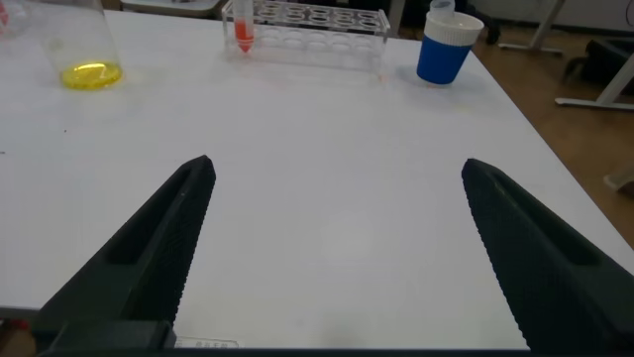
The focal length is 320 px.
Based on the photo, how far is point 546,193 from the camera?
1.097 ft

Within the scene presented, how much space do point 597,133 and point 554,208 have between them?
6.830ft

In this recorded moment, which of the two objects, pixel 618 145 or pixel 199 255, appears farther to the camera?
pixel 618 145

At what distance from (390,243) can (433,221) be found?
52mm

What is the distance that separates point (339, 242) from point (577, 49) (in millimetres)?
3703

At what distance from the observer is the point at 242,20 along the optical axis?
1.504ft

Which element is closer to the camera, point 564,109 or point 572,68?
point 564,109

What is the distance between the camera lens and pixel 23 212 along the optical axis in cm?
26.7

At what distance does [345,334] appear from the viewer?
0.719ft

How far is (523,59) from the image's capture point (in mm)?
2572

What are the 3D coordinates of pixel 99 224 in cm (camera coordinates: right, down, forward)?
(-17.9, 3.5, 26.5)

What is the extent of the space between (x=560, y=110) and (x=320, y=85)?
2190 millimetres

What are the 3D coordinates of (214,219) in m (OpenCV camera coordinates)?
(-0.087, 0.033, 0.279)

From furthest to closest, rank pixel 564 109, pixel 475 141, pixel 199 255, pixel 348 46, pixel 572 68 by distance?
pixel 572 68 > pixel 564 109 > pixel 348 46 > pixel 475 141 > pixel 199 255

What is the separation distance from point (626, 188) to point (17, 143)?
2084 mm

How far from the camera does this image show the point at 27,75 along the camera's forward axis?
0.422m

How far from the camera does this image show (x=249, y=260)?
254 millimetres

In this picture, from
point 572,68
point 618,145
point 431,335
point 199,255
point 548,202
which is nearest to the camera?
point 431,335

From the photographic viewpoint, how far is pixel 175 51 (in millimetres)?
512

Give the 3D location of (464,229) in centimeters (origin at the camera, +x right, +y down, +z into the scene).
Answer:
(13.7, 4.4, 29.3)

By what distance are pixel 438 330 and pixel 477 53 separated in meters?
2.894

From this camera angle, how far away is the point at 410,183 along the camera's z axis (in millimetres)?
331
